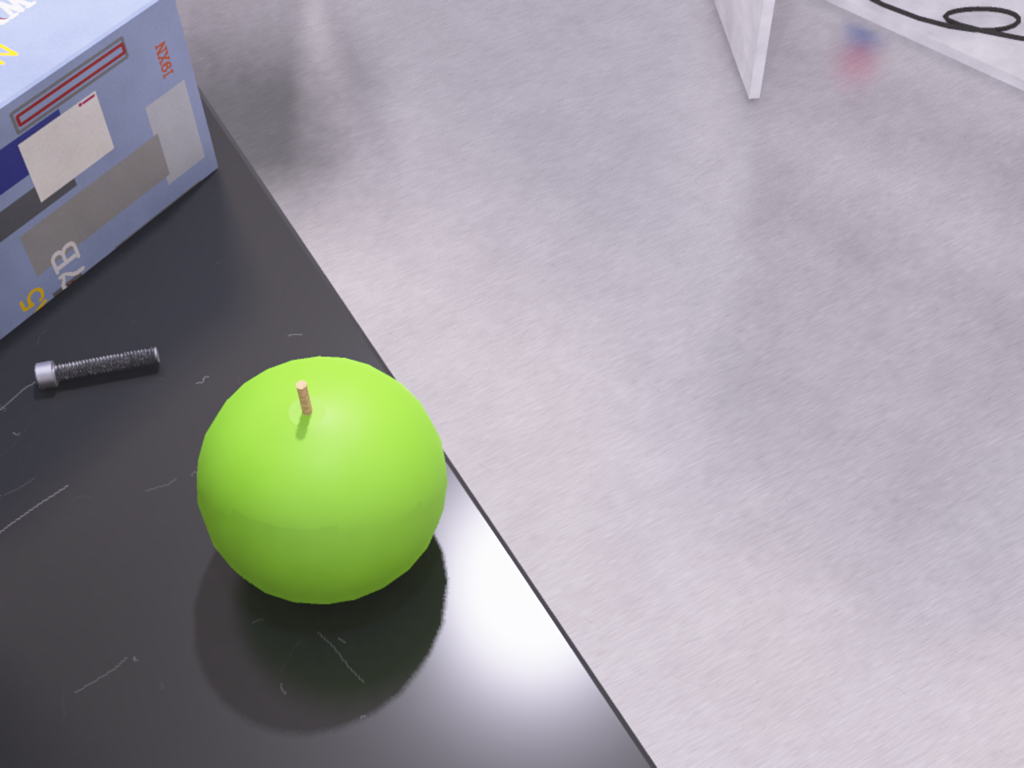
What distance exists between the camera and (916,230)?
5.248 ft

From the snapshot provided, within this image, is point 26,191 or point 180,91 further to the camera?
point 180,91

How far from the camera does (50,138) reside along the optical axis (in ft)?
1.271

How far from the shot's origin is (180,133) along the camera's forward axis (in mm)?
431

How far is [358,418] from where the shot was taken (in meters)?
0.319

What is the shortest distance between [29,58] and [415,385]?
1.095 metres

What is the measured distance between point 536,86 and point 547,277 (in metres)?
0.343

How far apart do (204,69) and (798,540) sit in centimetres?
102.6

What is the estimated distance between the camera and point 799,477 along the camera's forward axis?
1.385 metres

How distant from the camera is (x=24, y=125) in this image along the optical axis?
377mm

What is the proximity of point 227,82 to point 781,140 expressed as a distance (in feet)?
2.407

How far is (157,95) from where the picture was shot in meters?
0.415

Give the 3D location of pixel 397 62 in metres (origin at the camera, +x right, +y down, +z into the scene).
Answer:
(-0.155, -0.434, 1.813)

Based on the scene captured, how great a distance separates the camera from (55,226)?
40.6cm

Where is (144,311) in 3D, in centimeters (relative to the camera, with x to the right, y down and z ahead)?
(-11.4, -2.2, 41.6)

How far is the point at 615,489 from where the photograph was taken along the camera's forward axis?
4.530 ft

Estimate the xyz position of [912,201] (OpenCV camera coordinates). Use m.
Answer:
(0.486, -0.221, 1.630)

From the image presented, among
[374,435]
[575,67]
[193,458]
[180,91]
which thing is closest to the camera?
[374,435]

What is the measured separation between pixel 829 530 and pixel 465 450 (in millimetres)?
381

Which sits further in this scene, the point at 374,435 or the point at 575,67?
the point at 575,67

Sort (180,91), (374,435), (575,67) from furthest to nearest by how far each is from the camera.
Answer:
(575,67) > (180,91) > (374,435)
